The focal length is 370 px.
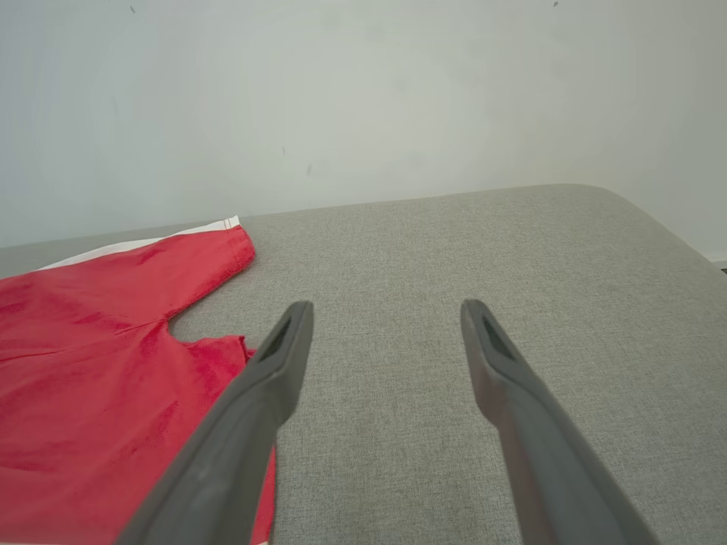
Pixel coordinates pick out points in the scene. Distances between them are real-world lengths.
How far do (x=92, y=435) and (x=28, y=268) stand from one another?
29.9 centimetres

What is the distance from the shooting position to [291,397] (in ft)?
0.277

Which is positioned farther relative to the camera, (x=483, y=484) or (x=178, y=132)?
(x=178, y=132)

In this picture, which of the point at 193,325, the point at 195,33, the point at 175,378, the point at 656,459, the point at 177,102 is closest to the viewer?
the point at 656,459

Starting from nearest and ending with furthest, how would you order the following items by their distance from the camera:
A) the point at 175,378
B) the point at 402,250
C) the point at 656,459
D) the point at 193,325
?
the point at 656,459 → the point at 175,378 → the point at 193,325 → the point at 402,250

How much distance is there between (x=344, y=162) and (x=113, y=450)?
477 millimetres

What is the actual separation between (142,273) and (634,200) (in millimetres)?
745

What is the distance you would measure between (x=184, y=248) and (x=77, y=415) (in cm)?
18.5

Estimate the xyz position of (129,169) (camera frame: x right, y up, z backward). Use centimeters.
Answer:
(-36.6, 16.1, -60.8)

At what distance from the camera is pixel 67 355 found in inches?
11.10

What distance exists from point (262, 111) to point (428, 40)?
25.5 centimetres

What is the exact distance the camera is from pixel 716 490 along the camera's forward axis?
0.168 m

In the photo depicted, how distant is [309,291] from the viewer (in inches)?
12.67

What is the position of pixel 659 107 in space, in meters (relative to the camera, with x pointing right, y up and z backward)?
(0.463, 0.260, -0.530)

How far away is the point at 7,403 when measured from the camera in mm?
258

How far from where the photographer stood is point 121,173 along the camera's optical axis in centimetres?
61.2

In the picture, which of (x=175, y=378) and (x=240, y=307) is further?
(x=240, y=307)

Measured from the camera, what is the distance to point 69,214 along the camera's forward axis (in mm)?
654

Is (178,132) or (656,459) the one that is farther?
(178,132)

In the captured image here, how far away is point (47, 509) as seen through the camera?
0.196 meters

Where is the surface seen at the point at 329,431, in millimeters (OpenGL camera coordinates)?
(-20, -95, -223)

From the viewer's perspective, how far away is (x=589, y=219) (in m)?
0.381

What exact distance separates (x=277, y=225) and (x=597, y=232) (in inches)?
13.72
